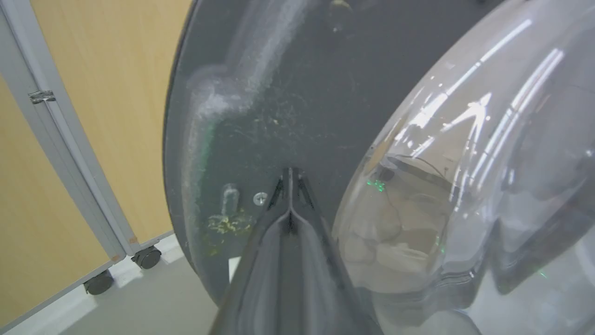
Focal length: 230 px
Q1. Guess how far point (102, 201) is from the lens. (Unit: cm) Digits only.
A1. 51.4

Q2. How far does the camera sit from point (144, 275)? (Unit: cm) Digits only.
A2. 63.9

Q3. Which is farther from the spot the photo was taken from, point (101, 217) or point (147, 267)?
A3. point (147, 267)

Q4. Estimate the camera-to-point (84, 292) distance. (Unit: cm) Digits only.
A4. 56.8

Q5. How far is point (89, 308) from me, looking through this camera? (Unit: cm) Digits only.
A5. 54.9

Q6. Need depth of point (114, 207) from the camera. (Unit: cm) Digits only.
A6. 53.3

